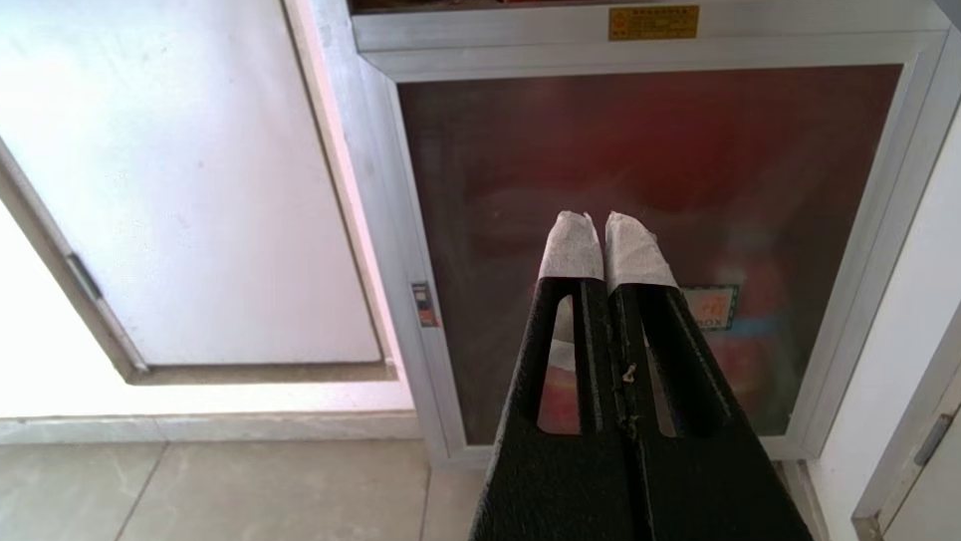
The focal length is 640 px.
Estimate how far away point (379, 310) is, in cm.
122.2
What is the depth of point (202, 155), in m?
1.03
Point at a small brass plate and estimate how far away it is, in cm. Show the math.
Position in the image: (652, 23)
Edge pixels: (608, 24), (697, 21)
Apparent span = sqrt((697 - 608)^2 + (24 - 21)^2) = 89 px
Actual span ≈ 9.3 cm
Depth = focal length * actual span / apparent span = 640 * 9.3 / 89 = 66.9 cm
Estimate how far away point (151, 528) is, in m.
1.29
